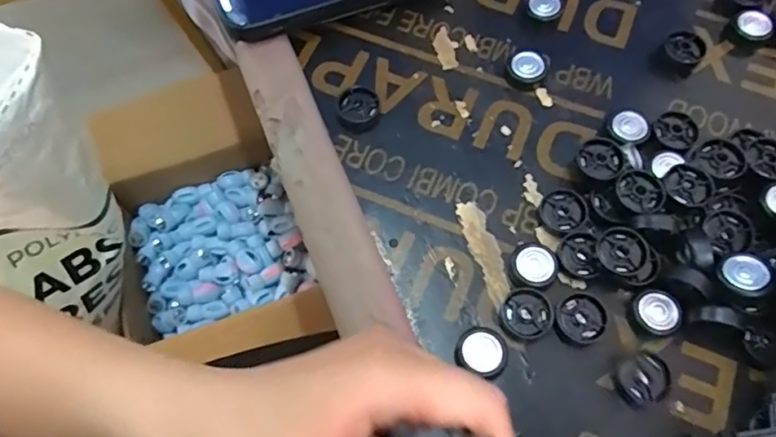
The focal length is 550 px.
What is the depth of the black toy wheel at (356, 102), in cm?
31.7
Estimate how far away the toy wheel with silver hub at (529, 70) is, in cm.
32.4
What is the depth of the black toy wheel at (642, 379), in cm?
25.6
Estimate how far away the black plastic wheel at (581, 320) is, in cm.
26.9
